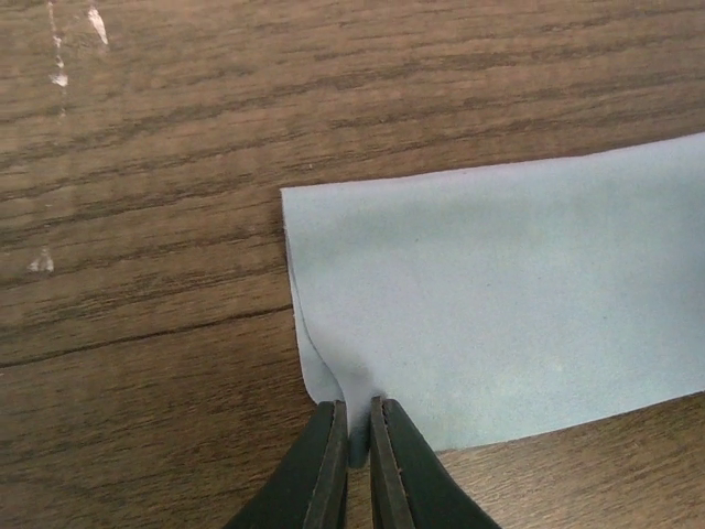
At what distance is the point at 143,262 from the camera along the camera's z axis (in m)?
0.105

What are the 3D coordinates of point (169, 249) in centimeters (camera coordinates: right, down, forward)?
(-4.6, -0.5, 10.6)

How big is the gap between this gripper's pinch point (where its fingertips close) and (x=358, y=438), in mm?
11

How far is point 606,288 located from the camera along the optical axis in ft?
0.390

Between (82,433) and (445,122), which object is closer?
(82,433)

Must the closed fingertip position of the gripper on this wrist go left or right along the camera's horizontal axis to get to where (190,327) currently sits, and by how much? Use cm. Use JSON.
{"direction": "left", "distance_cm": 4.1}

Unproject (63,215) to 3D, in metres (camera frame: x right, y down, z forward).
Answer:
(-0.071, -0.013, 0.104)

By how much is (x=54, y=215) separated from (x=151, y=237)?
0.92 inches

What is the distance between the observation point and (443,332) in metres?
0.111

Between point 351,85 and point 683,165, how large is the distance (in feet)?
0.331

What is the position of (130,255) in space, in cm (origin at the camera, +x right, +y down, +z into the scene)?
(-5.5, -0.3, 10.5)

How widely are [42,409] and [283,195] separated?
7.4cm

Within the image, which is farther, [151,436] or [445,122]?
[445,122]

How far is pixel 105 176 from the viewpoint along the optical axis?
0.107 meters

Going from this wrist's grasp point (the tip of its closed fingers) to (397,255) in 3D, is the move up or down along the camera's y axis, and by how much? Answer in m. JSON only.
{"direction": "up", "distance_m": 0.038}

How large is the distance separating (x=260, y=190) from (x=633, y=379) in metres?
0.113

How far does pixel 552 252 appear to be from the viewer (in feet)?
0.386

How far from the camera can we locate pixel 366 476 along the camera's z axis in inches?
4.12

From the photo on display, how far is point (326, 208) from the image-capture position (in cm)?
10.9

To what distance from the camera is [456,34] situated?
0.129 meters

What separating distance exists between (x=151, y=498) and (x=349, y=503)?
0.149ft

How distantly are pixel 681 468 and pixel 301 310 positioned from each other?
0.113 meters

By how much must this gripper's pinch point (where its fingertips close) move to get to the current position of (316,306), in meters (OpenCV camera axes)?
(-0.011, -0.025, 0.013)

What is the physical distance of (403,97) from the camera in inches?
4.83
